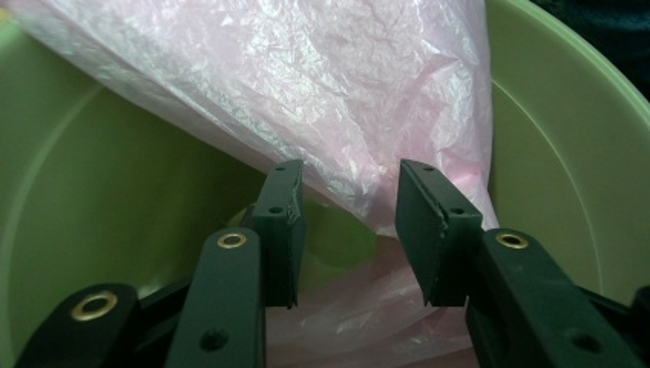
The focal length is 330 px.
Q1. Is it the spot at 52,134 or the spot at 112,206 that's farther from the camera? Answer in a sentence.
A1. Checking the spot at 52,134 against the spot at 112,206, the farther from the camera turns out to be the spot at 112,206.

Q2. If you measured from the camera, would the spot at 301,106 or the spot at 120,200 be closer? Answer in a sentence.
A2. The nearer to the camera, of the spot at 301,106 and the spot at 120,200, is the spot at 301,106.

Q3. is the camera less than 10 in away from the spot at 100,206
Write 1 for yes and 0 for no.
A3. 1

